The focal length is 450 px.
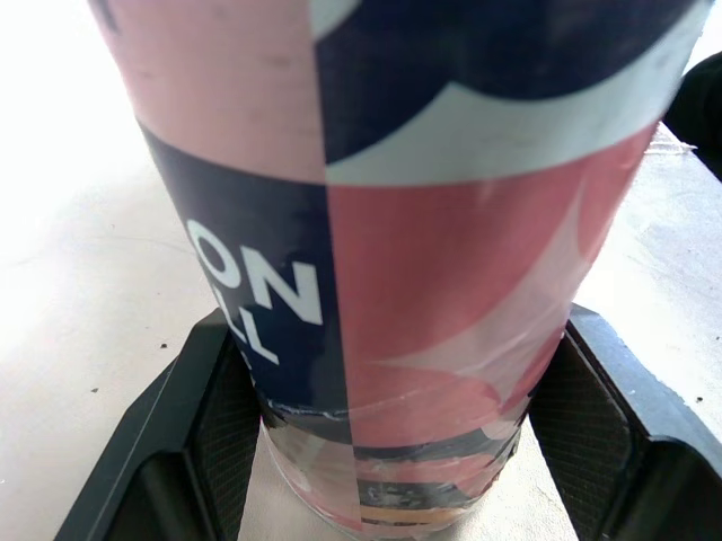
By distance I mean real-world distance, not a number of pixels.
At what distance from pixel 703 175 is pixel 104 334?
24.5 cm

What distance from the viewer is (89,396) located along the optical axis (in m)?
0.11

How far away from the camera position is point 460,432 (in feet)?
0.21

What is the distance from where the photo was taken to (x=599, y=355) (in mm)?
64

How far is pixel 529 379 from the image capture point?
0.07 m

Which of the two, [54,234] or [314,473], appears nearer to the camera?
[314,473]

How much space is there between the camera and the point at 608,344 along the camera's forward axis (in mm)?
66

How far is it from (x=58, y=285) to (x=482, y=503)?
140mm

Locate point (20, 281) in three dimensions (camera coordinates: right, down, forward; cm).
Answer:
(-11.2, 0.4, 14.3)

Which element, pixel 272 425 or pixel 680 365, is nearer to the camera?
pixel 272 425

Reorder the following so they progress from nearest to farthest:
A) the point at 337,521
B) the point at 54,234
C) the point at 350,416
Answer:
the point at 350,416, the point at 337,521, the point at 54,234

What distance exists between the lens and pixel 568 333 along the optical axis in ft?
0.23

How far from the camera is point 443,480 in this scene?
7.0 centimetres

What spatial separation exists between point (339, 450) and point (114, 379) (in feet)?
0.27

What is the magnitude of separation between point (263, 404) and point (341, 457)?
16 millimetres

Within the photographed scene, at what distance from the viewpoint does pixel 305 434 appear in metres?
0.07

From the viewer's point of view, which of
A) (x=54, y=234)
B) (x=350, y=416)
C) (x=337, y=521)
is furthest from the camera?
(x=54, y=234)

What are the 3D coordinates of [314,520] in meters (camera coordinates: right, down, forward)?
(-0.009, 0.048, 0.084)

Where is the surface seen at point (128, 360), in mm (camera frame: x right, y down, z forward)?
(-65, 25, 122)

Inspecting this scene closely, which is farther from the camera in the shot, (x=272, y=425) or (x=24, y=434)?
(x=24, y=434)

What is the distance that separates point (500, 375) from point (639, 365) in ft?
0.07

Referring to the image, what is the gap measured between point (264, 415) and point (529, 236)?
0.05m

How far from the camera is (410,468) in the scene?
0.07 m
